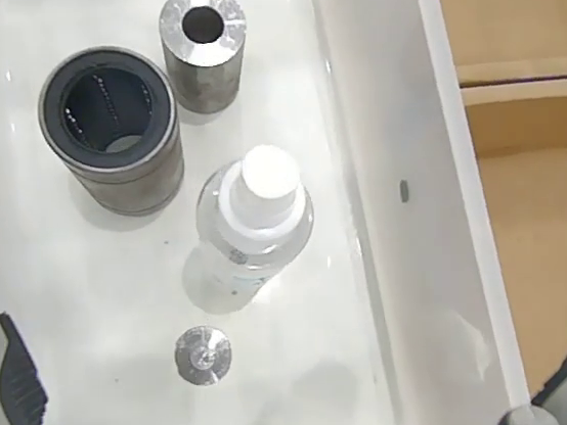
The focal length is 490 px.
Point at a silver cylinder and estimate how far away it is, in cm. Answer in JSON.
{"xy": [201, 24], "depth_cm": 21.6}
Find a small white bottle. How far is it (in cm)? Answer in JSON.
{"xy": [255, 207], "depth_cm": 12.6}
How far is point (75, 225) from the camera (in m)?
0.243
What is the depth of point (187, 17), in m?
0.212
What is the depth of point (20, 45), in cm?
24.8
